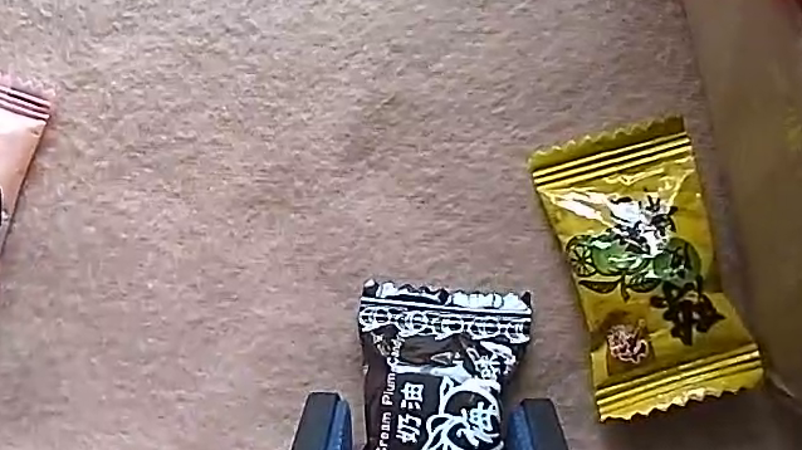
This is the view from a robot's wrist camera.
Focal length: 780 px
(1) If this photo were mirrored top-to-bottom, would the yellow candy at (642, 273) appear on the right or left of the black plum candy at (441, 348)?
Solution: right
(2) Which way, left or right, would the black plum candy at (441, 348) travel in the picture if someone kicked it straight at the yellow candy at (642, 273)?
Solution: right
